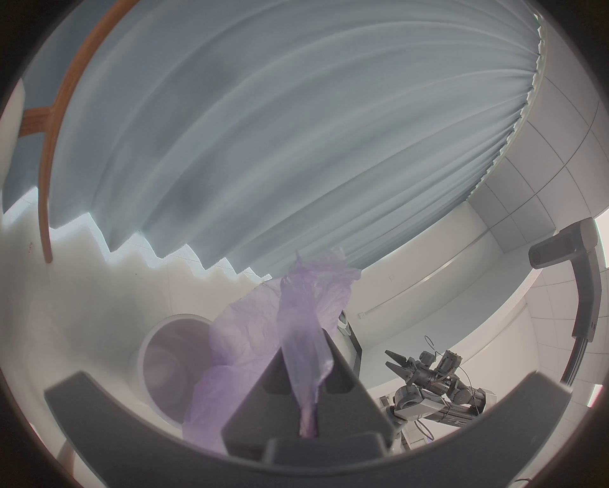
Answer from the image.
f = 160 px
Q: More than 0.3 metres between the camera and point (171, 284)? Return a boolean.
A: true
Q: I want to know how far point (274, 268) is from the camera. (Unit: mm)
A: Depth: 964 millimetres.
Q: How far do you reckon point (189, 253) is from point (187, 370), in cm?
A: Roughly 44.5 centimetres in a straight line.
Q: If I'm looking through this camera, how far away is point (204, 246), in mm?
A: 584 millimetres, roughly.
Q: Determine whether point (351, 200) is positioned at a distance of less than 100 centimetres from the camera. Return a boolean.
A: true
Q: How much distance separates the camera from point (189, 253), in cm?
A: Around 60.2 centimetres.
